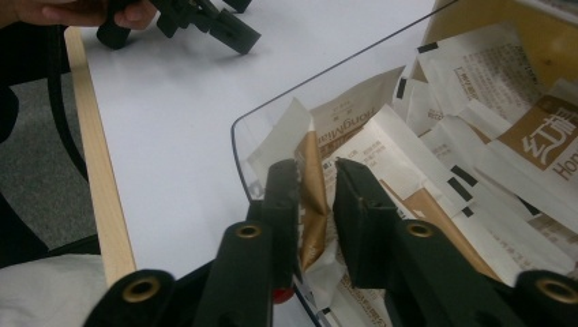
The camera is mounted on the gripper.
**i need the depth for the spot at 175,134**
20.9 cm

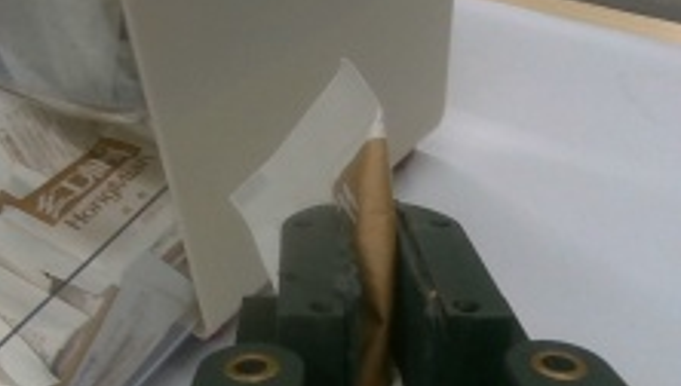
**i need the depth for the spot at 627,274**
26.1 cm

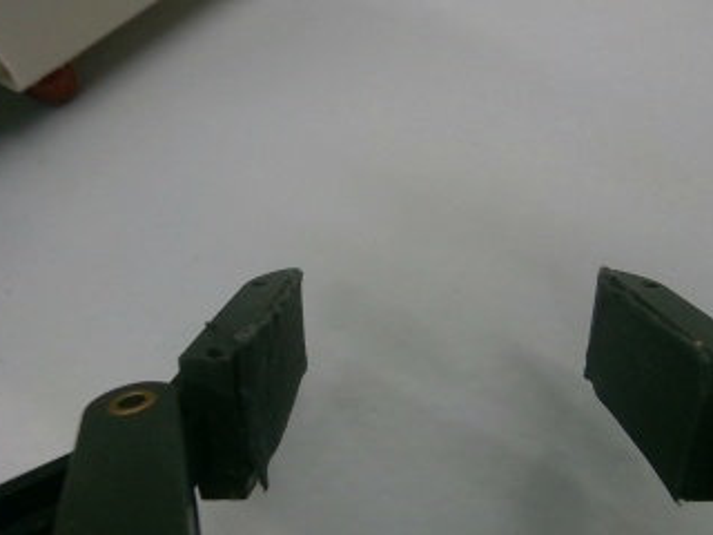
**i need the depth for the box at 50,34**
15.2 cm

